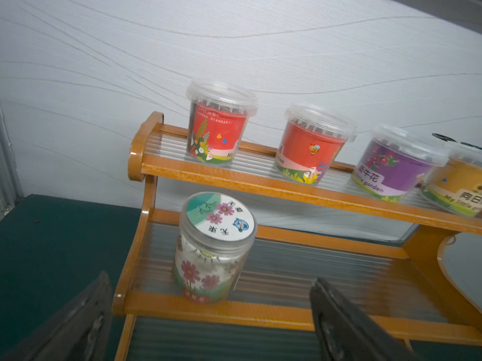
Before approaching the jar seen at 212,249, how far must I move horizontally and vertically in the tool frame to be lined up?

right: 0.1 centimeters, down: 5.6 centimeters

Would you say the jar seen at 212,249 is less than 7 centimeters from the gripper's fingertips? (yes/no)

no

